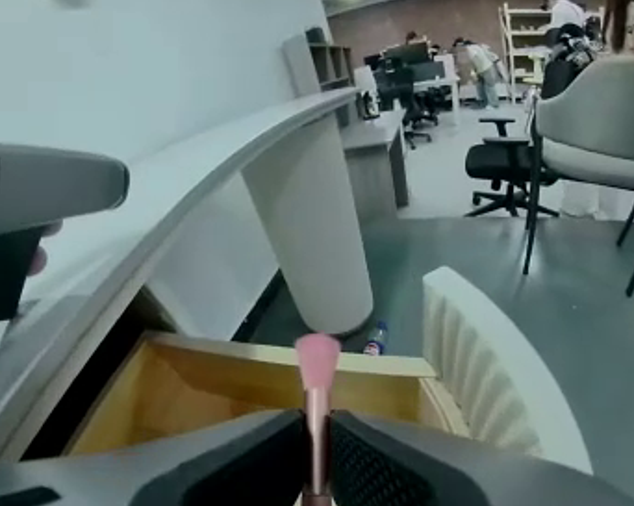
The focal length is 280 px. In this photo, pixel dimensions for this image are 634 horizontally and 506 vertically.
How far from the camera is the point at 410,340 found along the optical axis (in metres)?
0.90

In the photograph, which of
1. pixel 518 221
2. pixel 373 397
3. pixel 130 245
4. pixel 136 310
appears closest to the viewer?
pixel 130 245

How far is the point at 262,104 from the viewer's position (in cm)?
118.5

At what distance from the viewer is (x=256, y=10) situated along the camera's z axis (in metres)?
1.11

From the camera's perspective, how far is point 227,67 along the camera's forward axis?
3.203 ft

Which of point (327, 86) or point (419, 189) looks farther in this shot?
point (419, 189)

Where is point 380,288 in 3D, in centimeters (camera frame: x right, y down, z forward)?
(26.6, 14.6, 115.1)

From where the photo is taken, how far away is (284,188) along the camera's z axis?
0.66 meters

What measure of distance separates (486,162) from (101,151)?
1782 millimetres

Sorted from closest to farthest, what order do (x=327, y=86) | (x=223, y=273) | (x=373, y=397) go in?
(x=373, y=397) → (x=223, y=273) → (x=327, y=86)

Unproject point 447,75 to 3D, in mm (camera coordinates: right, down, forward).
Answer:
(1750, -2428, 3300)

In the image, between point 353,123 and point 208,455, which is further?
point 353,123

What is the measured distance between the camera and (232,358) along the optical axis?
0.705 feet

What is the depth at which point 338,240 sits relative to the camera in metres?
0.79

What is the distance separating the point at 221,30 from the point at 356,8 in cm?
533.9

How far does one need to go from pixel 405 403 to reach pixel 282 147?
548 millimetres

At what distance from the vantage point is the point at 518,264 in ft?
3.42

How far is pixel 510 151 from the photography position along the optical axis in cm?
144.4

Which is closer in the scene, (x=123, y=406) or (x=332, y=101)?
(x=123, y=406)

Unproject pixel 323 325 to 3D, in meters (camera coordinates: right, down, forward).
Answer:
(0.022, 0.250, 0.954)

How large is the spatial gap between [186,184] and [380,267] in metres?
1.14

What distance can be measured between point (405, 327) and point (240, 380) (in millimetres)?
826

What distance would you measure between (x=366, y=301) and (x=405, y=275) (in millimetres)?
305
